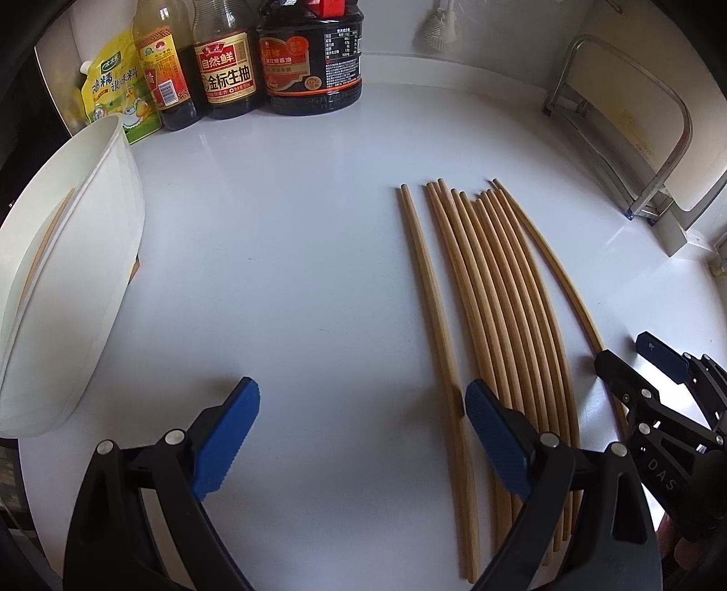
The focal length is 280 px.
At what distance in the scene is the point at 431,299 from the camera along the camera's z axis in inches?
5.52

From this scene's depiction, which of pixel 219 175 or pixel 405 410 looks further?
pixel 219 175

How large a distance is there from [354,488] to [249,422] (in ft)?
0.176

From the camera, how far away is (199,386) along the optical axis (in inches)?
4.65

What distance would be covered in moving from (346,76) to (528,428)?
28.8cm

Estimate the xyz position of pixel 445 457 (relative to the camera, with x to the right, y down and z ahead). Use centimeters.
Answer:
(3.7, 6.9, 10.9)

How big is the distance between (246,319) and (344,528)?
112 mm

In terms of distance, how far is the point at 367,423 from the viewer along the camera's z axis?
116mm

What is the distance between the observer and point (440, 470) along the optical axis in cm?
10.7

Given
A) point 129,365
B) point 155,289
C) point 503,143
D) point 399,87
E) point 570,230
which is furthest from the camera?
point 399,87

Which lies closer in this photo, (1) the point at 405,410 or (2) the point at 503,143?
(1) the point at 405,410

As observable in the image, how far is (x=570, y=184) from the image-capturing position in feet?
0.655

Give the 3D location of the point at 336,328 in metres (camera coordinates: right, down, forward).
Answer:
(-0.013, 0.011, 0.134)

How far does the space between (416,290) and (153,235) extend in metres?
0.188

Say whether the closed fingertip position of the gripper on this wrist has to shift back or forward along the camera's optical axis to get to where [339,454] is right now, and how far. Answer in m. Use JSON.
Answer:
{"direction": "back", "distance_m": 0.021}

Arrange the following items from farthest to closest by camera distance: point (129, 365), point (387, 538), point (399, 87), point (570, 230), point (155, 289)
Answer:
point (399, 87), point (570, 230), point (155, 289), point (129, 365), point (387, 538)

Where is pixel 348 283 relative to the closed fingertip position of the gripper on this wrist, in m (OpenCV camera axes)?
(-0.007, -0.045, 0.014)

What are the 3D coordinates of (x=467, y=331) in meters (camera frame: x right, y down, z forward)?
(0.053, 0.014, 0.135)

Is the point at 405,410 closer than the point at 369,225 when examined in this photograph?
Yes

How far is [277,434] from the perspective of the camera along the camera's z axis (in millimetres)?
112

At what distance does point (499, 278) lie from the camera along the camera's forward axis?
144 millimetres

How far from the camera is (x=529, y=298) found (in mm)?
140

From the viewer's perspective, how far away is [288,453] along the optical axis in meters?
0.108

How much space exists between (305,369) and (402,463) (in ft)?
0.203

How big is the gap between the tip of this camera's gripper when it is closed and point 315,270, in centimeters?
6.1

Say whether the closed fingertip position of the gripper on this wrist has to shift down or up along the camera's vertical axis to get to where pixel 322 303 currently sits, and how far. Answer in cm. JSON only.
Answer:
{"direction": "up", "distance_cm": 3.5}

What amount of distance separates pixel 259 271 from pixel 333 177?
8.5 cm
